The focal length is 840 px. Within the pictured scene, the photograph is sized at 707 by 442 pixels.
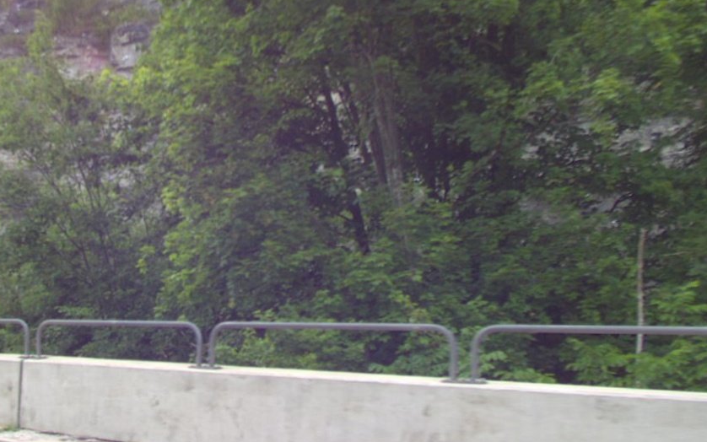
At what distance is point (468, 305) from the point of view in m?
13.3

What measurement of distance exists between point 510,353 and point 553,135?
659cm

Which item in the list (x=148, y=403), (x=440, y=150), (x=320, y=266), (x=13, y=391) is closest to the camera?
(x=148, y=403)

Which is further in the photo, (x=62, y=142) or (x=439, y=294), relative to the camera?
(x=62, y=142)

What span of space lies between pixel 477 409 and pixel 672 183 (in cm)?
1190

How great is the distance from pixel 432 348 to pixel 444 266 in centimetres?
296

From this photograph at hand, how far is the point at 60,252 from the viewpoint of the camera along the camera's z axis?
2226cm

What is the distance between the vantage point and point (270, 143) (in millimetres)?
14071

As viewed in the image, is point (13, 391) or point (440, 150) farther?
point (440, 150)

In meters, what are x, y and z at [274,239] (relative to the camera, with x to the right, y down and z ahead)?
(-1.21, 0.26, 12.78)

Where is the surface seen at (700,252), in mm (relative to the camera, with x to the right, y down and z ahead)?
(5536, 558, 15432)

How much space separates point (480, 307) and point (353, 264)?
235cm

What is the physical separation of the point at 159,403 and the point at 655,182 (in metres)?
12.5

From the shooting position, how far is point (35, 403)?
800 centimetres

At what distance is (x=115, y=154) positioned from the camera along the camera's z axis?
61.5 ft

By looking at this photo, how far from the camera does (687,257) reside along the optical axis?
17.3 meters

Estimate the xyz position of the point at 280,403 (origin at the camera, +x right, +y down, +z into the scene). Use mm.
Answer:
(-577, 1409, 6640)

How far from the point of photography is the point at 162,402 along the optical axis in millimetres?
7164

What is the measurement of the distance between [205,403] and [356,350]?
16.2ft

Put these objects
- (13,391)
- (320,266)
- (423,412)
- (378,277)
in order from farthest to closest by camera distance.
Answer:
(320,266), (378,277), (13,391), (423,412)

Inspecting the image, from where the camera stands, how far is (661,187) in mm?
16950

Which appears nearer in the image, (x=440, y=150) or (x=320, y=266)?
(x=320, y=266)

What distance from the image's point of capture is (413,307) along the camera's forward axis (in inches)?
529
